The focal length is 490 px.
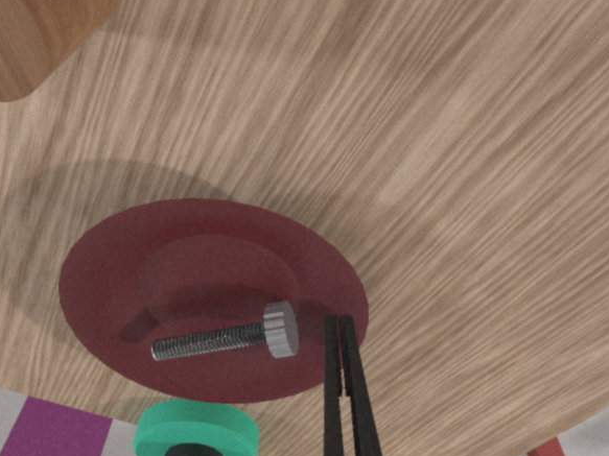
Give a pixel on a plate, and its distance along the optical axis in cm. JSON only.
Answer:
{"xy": [206, 288], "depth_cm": 26.3}

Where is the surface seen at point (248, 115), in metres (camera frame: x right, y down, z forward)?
(-0.023, -0.047, 0.203)

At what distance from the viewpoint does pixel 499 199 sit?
0.754 ft

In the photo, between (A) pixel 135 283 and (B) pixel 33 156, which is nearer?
(B) pixel 33 156

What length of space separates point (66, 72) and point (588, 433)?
7.752 ft

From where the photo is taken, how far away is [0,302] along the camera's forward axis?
0.909 feet

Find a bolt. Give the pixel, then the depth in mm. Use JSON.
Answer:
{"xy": [268, 331], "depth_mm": 246}

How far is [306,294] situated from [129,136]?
12.1 cm

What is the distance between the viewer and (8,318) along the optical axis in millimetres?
286

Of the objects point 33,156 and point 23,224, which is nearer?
point 33,156

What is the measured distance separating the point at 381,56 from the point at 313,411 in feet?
0.835

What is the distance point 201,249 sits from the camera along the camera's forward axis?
245mm

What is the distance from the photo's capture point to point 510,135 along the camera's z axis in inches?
8.20

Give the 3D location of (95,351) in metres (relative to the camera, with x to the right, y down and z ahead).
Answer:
(-0.117, 0.069, 0.271)

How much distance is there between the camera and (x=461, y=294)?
0.271 metres

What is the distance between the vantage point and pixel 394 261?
0.837ft

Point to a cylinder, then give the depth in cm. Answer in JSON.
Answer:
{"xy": [25, 29], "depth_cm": 11.9}

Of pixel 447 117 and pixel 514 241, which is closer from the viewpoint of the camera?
pixel 447 117

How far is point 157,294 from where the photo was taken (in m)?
0.266

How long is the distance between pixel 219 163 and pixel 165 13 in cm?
6.5
